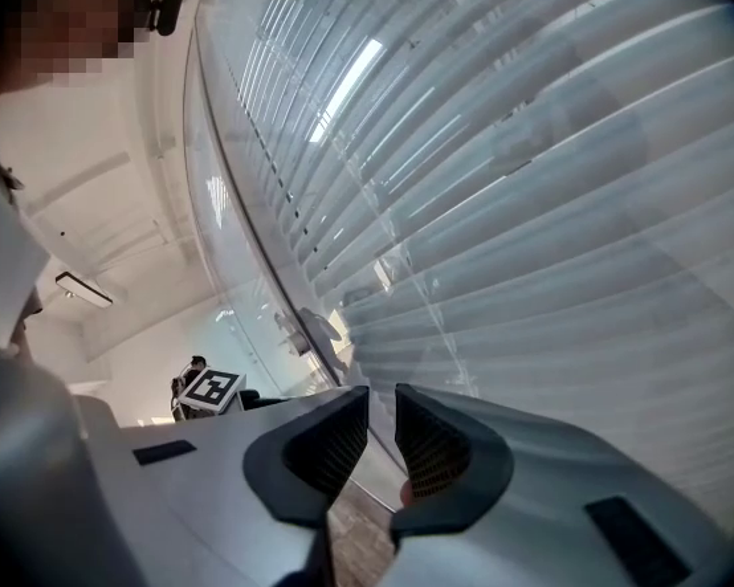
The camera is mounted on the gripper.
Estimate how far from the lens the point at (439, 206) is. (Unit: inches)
3.8

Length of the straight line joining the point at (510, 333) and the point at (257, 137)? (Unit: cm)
32.0

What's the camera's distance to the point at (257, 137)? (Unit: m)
0.193

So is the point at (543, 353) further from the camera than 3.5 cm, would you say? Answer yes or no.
Yes.

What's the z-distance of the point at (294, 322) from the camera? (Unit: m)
0.239

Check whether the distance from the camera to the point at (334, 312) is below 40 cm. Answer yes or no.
Yes.

